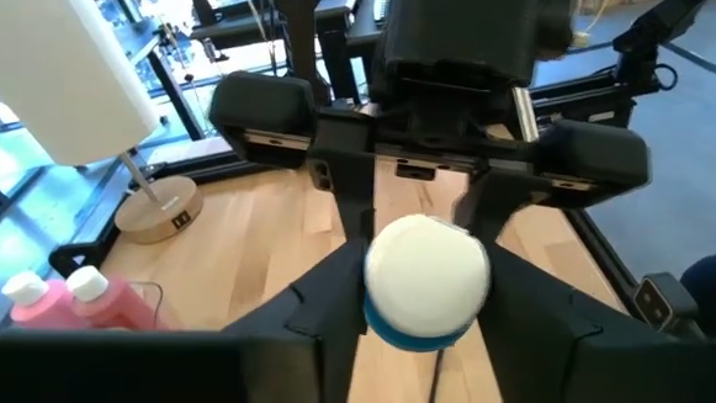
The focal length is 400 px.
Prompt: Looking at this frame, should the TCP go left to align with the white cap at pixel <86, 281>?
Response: yep

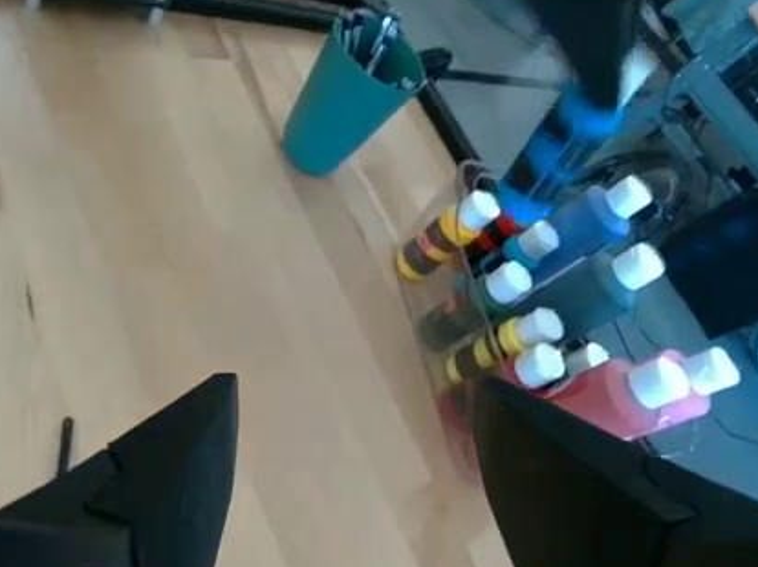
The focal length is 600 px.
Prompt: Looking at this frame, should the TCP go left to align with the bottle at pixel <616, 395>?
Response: nope

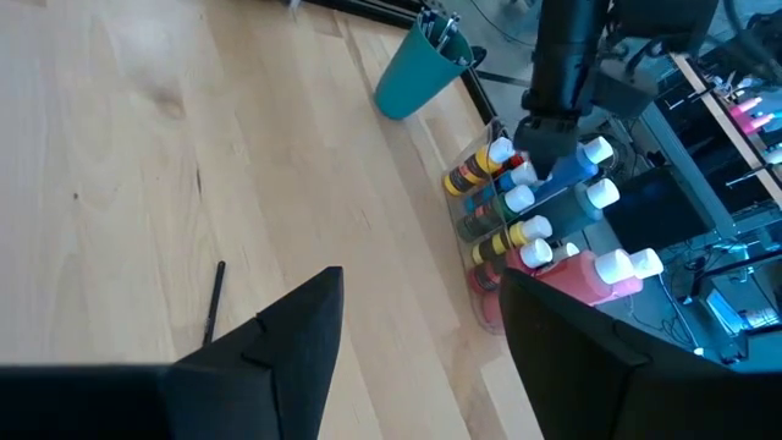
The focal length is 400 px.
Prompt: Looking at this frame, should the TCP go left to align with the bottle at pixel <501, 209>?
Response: nope

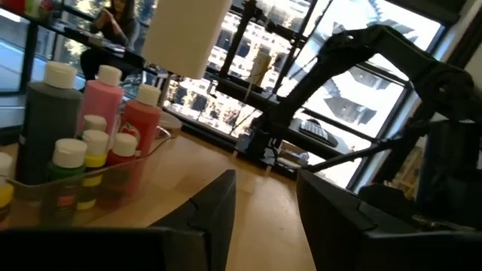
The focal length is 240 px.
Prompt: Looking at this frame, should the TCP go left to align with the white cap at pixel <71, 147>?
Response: yep

